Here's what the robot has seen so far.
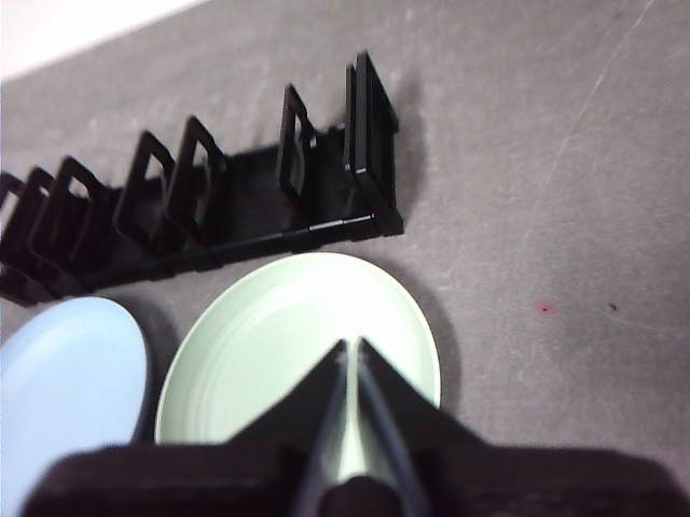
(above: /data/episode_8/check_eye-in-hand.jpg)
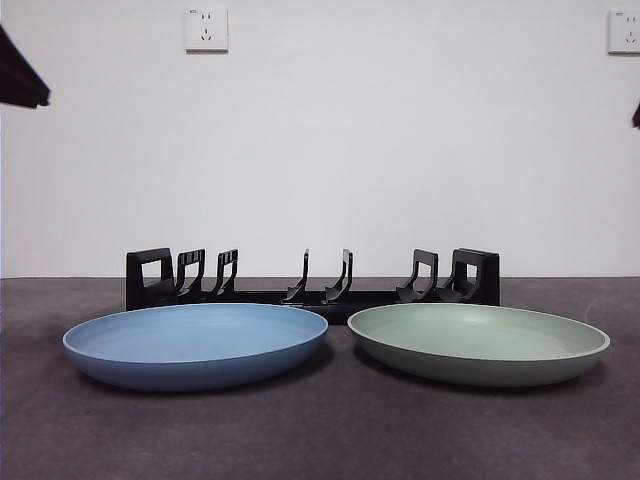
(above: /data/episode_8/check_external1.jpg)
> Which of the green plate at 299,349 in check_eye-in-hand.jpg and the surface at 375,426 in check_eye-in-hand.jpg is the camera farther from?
green plate at 299,349 in check_eye-in-hand.jpg
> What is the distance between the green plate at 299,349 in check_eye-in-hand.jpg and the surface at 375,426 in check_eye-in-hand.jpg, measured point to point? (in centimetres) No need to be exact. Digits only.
27
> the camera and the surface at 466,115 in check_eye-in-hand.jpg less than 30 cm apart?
No
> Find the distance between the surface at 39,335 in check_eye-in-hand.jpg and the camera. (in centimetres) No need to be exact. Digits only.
45
